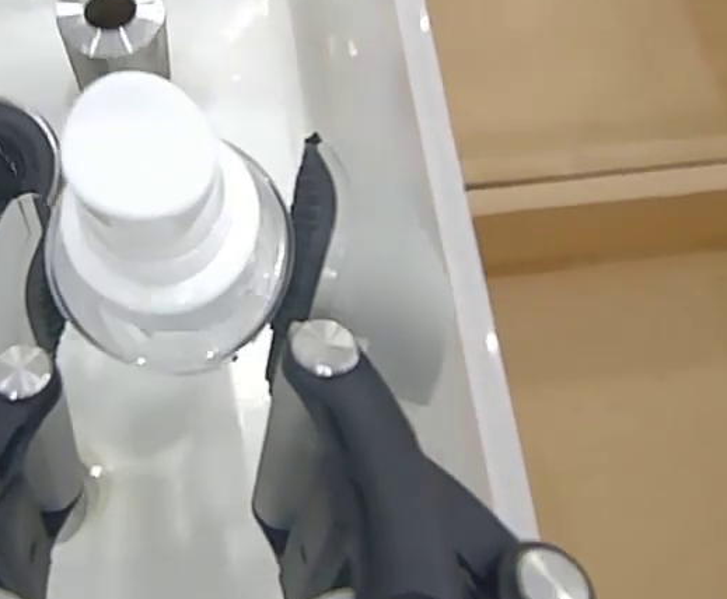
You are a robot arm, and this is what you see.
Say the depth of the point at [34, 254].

~10.0 cm

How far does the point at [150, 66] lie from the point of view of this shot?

~22.0 cm

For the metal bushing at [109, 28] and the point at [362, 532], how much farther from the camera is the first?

~13.7 cm

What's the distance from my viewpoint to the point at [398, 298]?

~10.8 cm

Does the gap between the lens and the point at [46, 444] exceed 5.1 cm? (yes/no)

Yes

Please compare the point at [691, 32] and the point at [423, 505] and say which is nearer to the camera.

The point at [423, 505]

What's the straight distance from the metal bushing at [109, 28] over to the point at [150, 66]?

~1.9 cm

